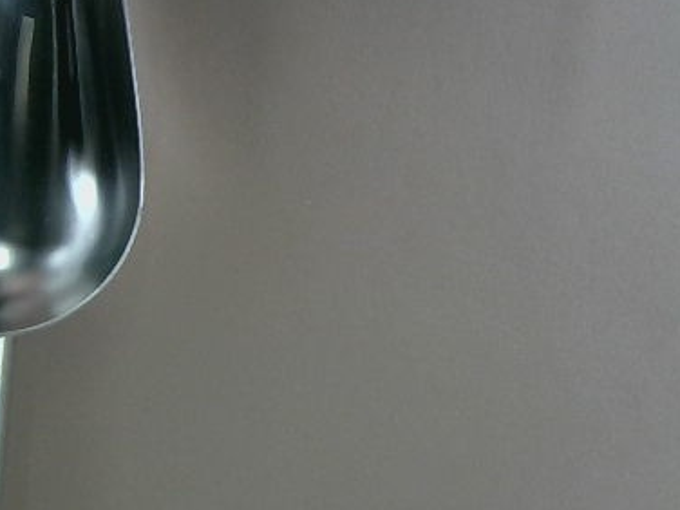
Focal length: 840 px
### What is the depth value of the spot at (243, 13)? Use millimeters. Reply in plain English.
Its depth is about 320 mm.

### More than 250 mm between the camera and the spot at (319, 395)? Answer yes or no.
Yes.

### The spot at (141, 87): less than 710 mm from camera? Answer yes or no.
Yes.

### Depth estimate for the spot at (425, 38), please. Use millimeters. Reply in plain English.
Somewhere near 329 mm.

### Distance of the spot at (402, 2) from the lens? Use millimeters. Reply in plain English.
326 mm from the camera.

### What's the as-the-crow-flies distance from the spot at (319, 395) to the spot at (243, 13)? Use millimeters. Reply in plain English.
They're about 155 mm apart.

